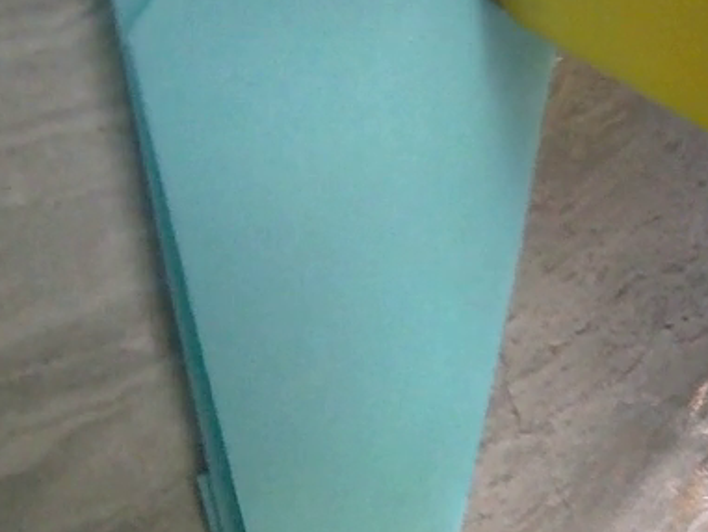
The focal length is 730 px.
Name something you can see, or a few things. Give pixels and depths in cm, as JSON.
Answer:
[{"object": "paper", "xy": [331, 252], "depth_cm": 7.5}]

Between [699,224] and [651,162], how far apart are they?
0.03 m

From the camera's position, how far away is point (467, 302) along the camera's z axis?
0.09 meters

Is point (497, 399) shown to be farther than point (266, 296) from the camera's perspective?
Yes

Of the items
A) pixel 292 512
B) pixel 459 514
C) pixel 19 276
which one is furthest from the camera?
pixel 459 514

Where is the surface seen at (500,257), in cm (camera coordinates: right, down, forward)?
(1.9, -0.1, 9.3)

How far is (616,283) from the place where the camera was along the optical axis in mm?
114

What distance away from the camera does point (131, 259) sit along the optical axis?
0.06 meters

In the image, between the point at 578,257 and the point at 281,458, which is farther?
the point at 578,257

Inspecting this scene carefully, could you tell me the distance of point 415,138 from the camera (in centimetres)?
7.9

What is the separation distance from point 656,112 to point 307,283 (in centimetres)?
6.9

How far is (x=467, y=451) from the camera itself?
9.7cm

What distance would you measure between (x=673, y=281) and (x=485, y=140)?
62mm

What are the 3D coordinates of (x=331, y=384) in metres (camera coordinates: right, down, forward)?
(-0.002, 0.013, 0.078)

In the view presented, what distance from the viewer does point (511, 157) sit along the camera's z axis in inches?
3.54

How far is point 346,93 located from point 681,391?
0.343 ft

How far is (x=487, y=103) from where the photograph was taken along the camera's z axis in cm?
8.5

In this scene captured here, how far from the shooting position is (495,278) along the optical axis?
0.09 m
